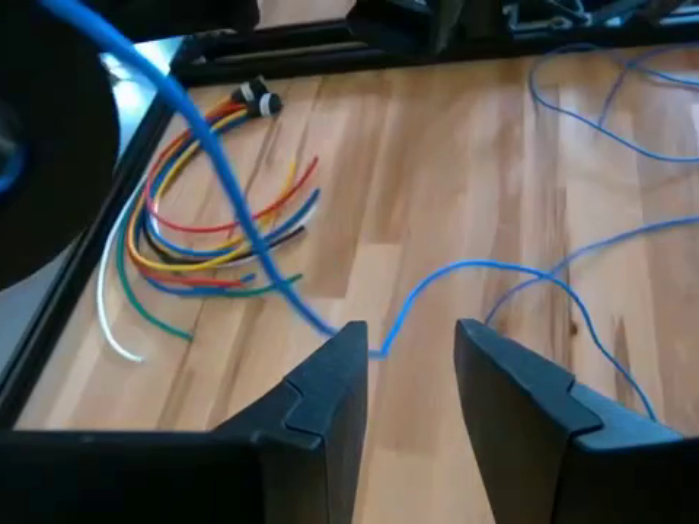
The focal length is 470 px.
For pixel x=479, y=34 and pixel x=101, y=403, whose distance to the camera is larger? Pixel x=479, y=34.
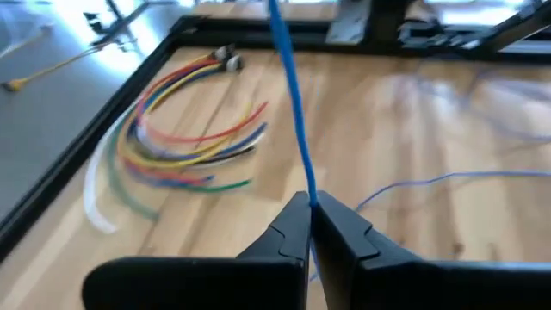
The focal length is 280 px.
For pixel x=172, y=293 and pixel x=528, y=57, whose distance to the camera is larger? Pixel x=528, y=57.
